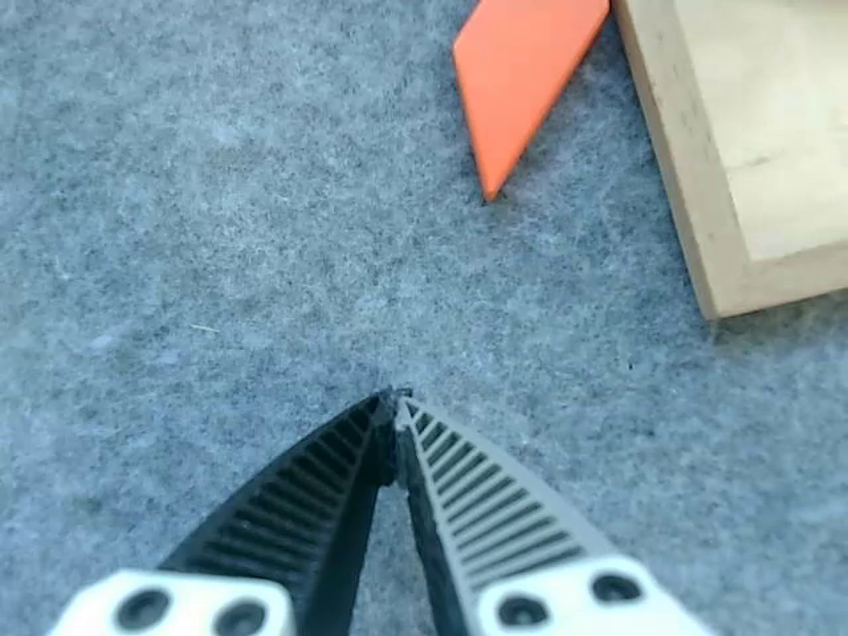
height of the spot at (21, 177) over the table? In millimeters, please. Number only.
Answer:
0
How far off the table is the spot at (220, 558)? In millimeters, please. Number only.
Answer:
51
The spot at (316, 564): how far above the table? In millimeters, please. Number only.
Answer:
48
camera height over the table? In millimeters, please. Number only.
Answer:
132
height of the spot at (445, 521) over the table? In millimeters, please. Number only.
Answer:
42
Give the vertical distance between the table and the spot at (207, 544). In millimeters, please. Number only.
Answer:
50
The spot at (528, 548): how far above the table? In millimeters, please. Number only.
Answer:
46
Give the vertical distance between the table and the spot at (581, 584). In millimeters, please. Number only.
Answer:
55
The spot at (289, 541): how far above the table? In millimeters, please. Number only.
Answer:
46
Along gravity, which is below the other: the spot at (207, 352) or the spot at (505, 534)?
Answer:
spot at (207, 352)
